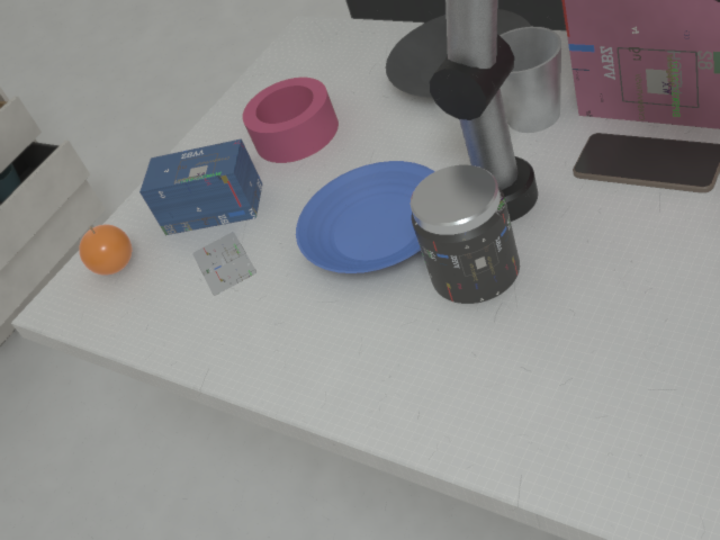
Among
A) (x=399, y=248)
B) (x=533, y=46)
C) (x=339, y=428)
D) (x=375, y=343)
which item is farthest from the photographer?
(x=533, y=46)

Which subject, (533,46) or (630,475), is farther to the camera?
(533,46)

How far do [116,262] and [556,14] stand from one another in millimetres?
715

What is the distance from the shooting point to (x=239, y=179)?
3.385 feet

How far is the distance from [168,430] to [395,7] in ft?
3.194

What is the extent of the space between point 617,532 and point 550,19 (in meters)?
0.850

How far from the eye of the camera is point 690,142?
93.7 centimetres

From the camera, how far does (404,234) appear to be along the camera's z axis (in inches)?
38.20

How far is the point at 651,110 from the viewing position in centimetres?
97.5

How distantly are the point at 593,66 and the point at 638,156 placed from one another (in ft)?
0.361

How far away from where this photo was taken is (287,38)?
134.3 centimetres

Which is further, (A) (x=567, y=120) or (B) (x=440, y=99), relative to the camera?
(A) (x=567, y=120)

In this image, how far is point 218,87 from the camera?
109.57 inches

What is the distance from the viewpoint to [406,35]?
120.8 cm

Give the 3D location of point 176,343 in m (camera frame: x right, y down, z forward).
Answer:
(-0.194, 0.078, 0.960)

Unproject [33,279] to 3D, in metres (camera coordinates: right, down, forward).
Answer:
(-0.758, 0.022, 2.114)

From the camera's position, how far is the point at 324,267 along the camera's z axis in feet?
3.083
